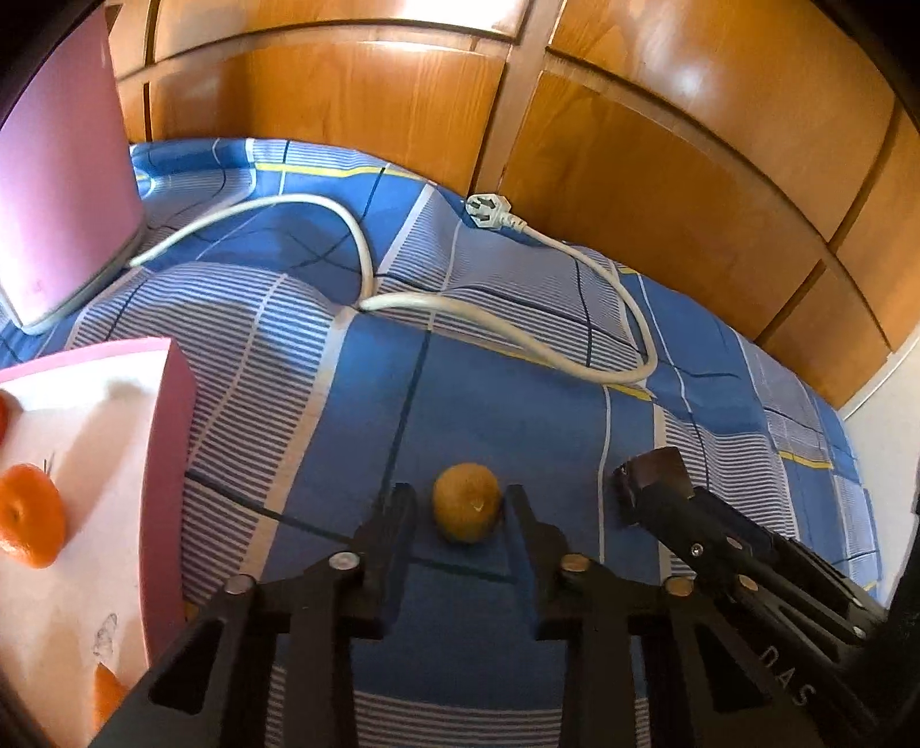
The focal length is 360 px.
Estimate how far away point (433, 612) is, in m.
0.105
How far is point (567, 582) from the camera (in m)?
0.071
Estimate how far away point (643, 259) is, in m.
0.283
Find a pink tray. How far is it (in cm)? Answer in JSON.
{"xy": [173, 438], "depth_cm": 9.6}
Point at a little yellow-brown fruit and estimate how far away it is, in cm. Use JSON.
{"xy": [466, 503], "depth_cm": 11.5}
